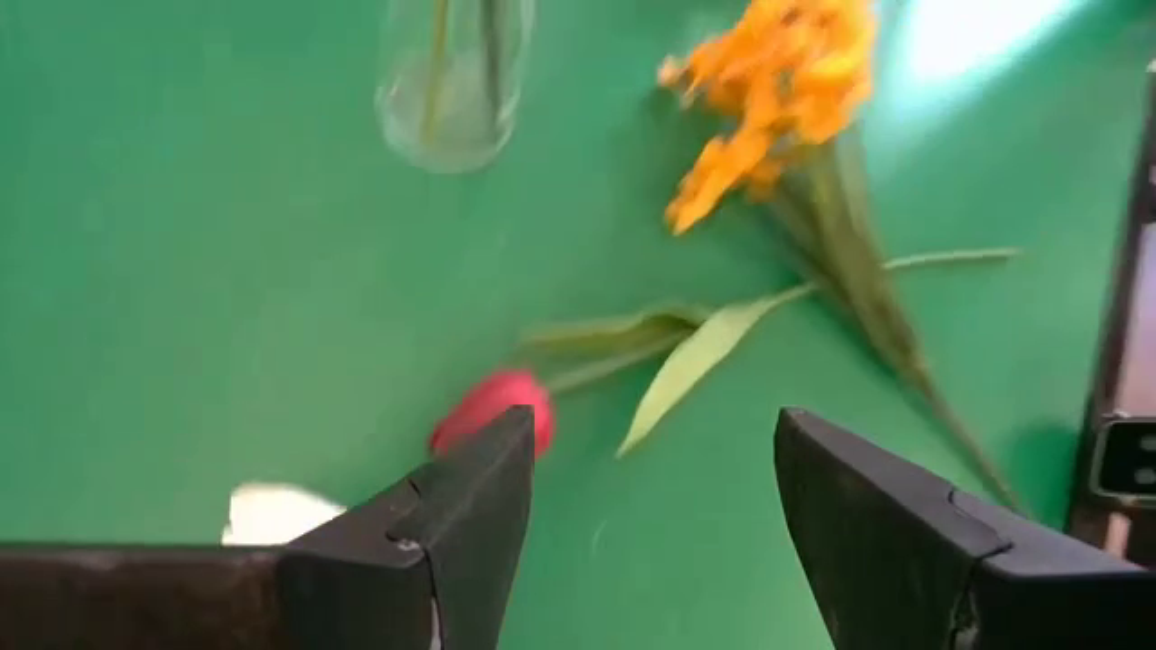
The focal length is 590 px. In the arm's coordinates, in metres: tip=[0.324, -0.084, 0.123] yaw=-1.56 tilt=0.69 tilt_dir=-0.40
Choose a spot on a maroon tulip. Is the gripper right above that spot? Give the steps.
Maroon tulip: at (508, 389)
Spot straight below the gripper: (502, 468)
Error right in the picture ≈ -0.004 m
Error up in the picture ≈ 0.028 m
Picture right, in the arm's axes = (cos(yaw), sin(yaw)) = (cos(-1.56), sin(-1.56)) = (0.011, -1.000)
Picture up, in the arm's axes = (-sin(yaw), cos(yaw)) = (1.000, 0.011)
Move = error right × picture right + error up × picture up = -0.004 × (0.011, -1.000) + 0.028 × (1.000, 0.011) = (0.028, 0.004) m
New position = tip + move = (0.324, -0.084) + (0.028, 0.004) = (0.352, -0.080) m
Distance to move = √(0.028² + 0.004²) = 0.028 m
Lined up (within 0.02 m)? 0.028 ≥ 0.02, so no
